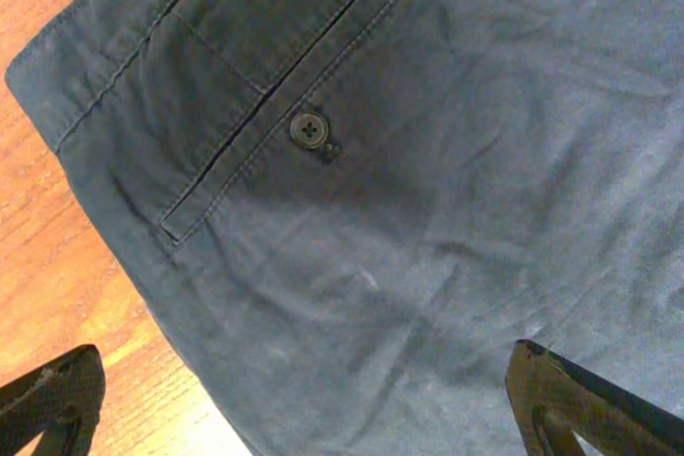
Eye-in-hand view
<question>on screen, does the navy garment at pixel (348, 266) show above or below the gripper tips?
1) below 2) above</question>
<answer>2)</answer>
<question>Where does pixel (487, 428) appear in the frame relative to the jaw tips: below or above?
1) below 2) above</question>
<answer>1)</answer>
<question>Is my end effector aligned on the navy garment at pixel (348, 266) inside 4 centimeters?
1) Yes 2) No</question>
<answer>1)</answer>
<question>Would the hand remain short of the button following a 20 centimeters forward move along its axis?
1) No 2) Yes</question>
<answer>1)</answer>
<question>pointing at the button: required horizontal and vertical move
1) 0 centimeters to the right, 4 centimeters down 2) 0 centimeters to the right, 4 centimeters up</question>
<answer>2)</answer>
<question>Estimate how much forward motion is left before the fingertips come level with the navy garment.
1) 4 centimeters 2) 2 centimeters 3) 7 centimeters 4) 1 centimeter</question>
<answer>3)</answer>
